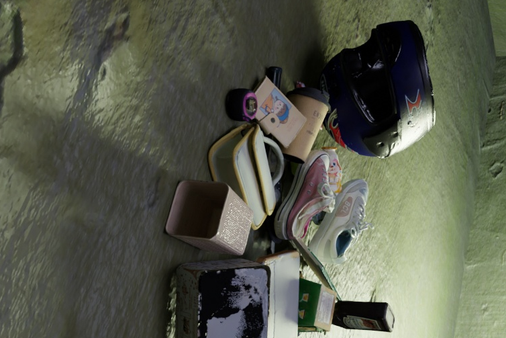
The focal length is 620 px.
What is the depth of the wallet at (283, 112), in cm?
113.0
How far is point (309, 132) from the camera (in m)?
1.169
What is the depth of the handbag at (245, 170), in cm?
108.1
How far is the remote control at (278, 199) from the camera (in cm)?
118.1
